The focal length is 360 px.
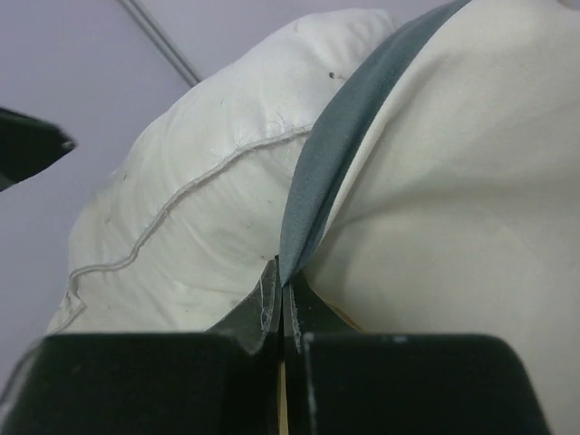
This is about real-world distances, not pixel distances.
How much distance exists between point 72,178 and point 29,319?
0.29 meters

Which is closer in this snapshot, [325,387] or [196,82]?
[325,387]

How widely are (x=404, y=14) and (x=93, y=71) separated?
2.073 feet

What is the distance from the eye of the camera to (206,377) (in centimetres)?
3.2

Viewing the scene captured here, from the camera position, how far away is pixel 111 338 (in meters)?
0.03

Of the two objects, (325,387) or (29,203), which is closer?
(325,387)

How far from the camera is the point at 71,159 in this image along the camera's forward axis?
0.73 meters

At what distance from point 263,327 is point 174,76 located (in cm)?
90.6

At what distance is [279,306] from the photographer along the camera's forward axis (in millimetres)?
96

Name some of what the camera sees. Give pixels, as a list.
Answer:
- bare pillow (191, 200)

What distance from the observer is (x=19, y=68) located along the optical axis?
26.28 inches

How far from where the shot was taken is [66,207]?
28.73 inches

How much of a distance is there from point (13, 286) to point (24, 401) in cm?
83.3

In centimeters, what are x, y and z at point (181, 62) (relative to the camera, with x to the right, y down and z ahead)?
(-25.9, -37.7, 85.4)

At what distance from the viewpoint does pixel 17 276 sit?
682mm

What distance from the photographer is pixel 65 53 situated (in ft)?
2.34

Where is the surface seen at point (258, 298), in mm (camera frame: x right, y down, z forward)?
(-8, 23, 100)

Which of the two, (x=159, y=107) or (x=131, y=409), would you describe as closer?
(x=131, y=409)
